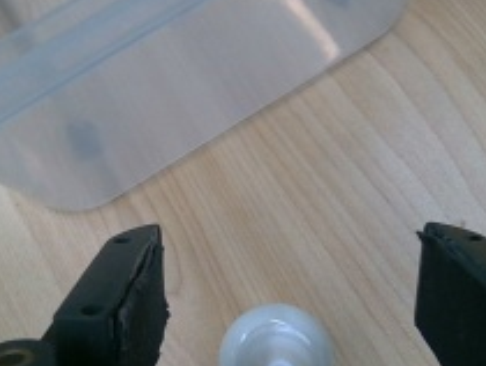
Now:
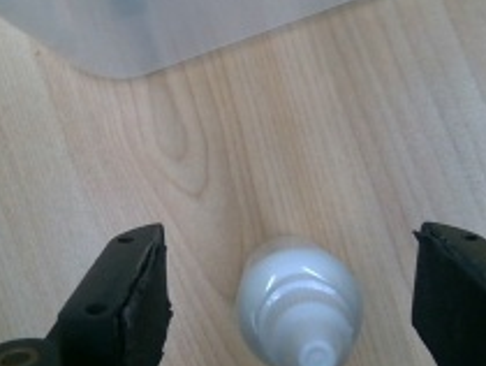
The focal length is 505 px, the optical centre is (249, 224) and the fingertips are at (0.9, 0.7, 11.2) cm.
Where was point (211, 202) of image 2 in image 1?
[189, 295]
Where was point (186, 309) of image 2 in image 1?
out of view
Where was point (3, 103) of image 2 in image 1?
out of view
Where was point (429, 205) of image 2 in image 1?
[379, 253]
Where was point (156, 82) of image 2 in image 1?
[121, 205]
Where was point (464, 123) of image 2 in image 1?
[387, 178]
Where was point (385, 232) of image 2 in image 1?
[347, 286]
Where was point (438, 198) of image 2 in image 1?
[385, 245]
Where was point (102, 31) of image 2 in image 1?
[69, 173]
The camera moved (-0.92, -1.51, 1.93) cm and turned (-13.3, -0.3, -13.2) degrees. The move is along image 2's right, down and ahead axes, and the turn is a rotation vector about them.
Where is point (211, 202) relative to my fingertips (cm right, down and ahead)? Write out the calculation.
In image 1: (189, 295)
Lens distortion: small
Corrected for the turn = (189, 295) rotated by (13.3, 0.3, 13.2) degrees = (191, 163)
Parallax in y = 163 - 202 = -39 px
Pixels from centre = 163 - 224 = -61 px
Depth = (focal length * move down - pixels from centre * move ahead) / parallax = (505 * (-1.51) - (-61) * 1.93) / (-39) = (-762.55 - (-117.73)) / (-39) = -644.82 / (-39) = 16.5 cm
Right of the camera = (x - centre x) * depth / focal length = (211 - 249) * 16.5 / 505 = -1.2 cm
Down from the camera = (y - centre y) * depth / focal length = (202 - 224) * 16.5 / 505 = -0.7 cm
Offset = (right, down, depth) - fingertips = (-1.2, -0.7, 16.5) - (0.9, 0.7, 11.2) = (-2.1, -1.4, 5.3) cm
Between the fingers? no
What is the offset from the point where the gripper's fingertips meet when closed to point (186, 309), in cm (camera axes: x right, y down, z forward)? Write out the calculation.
In image 1: out of view, so can't triangulate
Estimated depth: about 16.8 cm
Right of the camera = (x - centre x) * depth / focal length = (186 - 249) * 16.8 / 505 = -2.1 cm
Down from the camera = (y - centre y) * depth / focal length = (309 - 224) * 16.8 / 505 = 2.8 cm
Offset = (right, down, depth) - fingertips = (-2.1, 2.8, 16.8) - (0.9, 0.7, 11.2) = (-3.0, 2.1, 5.6) cm
Between the fingers? no
